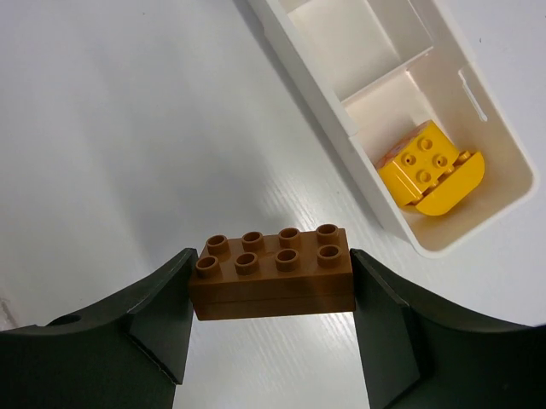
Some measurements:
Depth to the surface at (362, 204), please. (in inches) 10.6
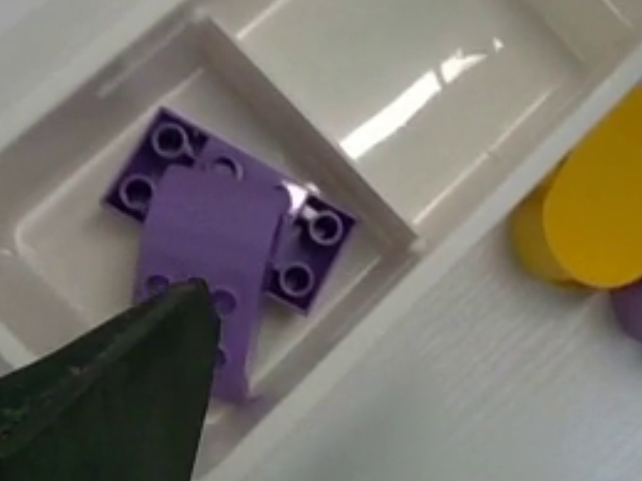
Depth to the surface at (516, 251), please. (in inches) 11.8
